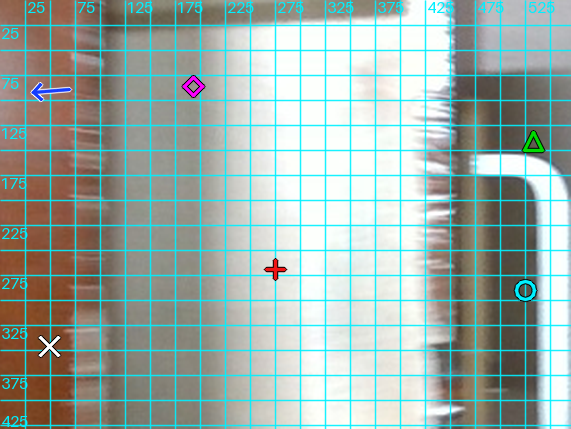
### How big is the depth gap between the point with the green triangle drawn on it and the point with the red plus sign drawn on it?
roughly 8.8 cm

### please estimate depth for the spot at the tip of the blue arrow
roughly 27.3 cm

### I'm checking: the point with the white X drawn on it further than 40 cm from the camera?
no

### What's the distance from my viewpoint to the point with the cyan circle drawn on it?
roughly 40.5 cm

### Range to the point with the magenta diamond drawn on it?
roughly 31.6 cm

